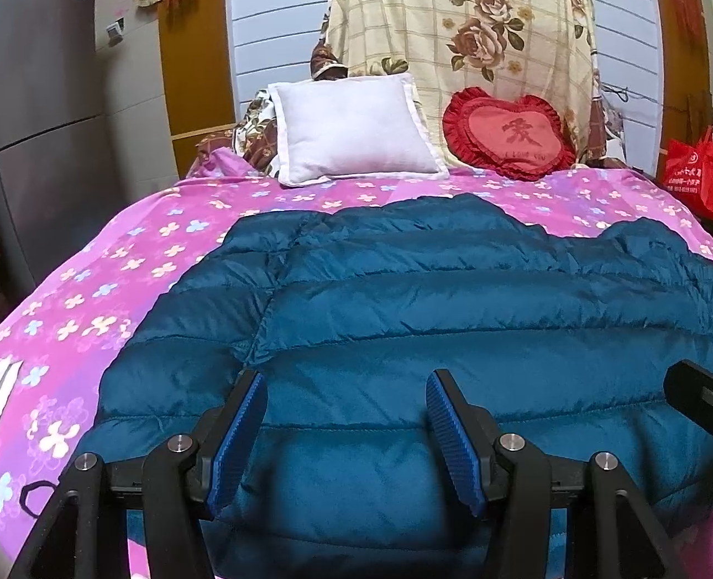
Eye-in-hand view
viewer distance to the point at (419, 417) - 13.7 centimetres
d(the point at (421, 284), the point at (496, 153)) - 90.4 centimetres
depth at the point at (344, 343) - 18.4 centimetres
camera range gap the point at (421, 284) over the point at (425, 506) - 9.0 centimetres
